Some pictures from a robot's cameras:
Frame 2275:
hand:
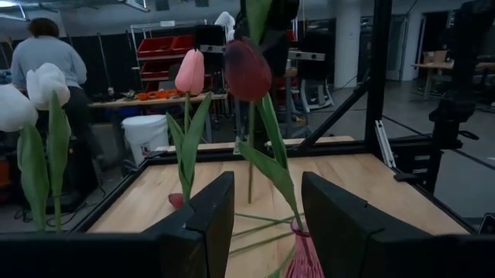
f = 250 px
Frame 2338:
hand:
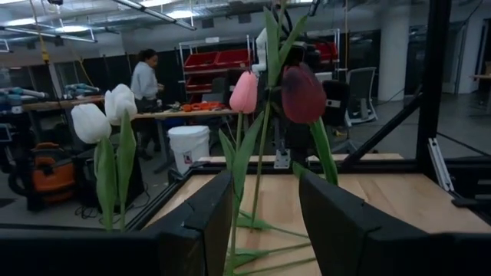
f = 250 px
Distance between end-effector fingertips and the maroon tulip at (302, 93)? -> 9.2 cm
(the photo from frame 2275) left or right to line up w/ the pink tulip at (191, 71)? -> left
